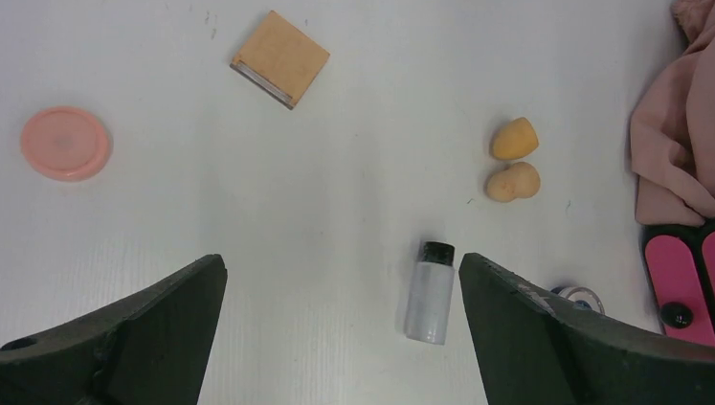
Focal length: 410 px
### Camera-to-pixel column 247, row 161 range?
The camera is 36 centimetres from pixel column 247, row 161.

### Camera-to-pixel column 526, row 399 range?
The camera is 10 centimetres from pixel column 526, row 399.

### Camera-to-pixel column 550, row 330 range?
The camera is 9 centimetres from pixel column 550, row 330.

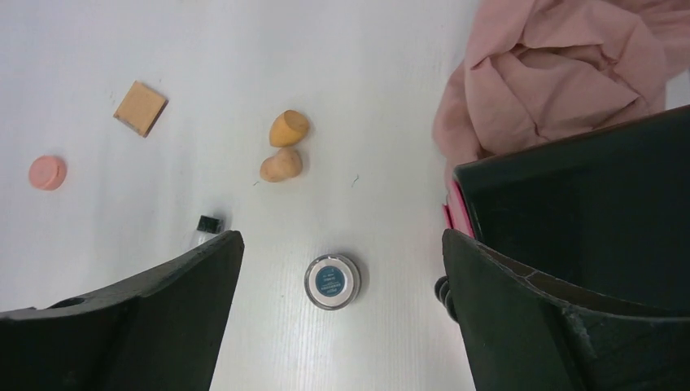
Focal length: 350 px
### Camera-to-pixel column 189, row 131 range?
The camera is 52 centimetres from pixel column 189, row 131.

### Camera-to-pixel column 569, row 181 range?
The camera is 22 centimetres from pixel column 569, row 181.

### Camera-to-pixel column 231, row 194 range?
The camera is 48 centimetres from pixel column 231, row 194.

